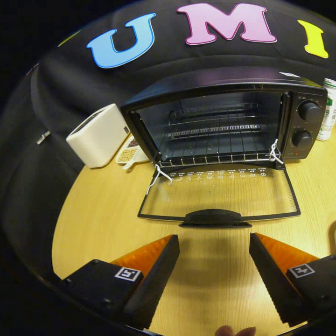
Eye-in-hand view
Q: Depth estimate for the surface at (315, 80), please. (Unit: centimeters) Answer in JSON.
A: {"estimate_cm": 33.4}
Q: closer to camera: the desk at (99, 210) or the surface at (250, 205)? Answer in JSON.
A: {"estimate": "surface at (250, 205)"}
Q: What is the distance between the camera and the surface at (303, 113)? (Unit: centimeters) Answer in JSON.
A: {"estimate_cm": 14.4}
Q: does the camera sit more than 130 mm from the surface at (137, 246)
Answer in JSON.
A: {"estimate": true}
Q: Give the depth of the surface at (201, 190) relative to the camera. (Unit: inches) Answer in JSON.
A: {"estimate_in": 11.2}
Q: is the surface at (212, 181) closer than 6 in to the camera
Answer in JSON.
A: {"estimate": false}
